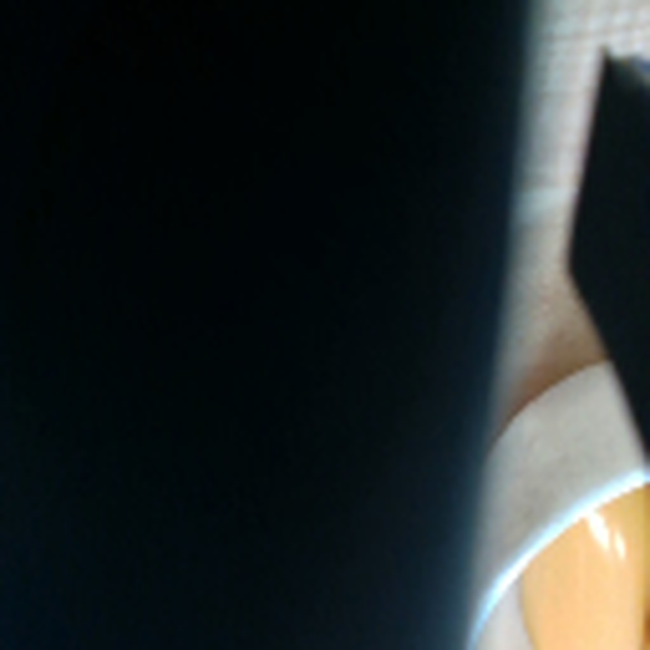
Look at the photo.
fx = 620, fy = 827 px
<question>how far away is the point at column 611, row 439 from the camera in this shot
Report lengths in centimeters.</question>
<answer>roughly 14.6 cm</answer>
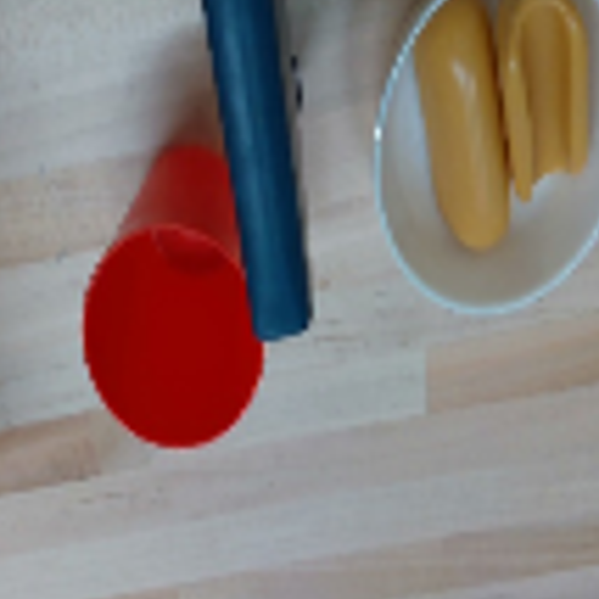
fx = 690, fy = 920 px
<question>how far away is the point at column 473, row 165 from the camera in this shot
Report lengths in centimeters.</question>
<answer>roughly 29.4 cm</answer>
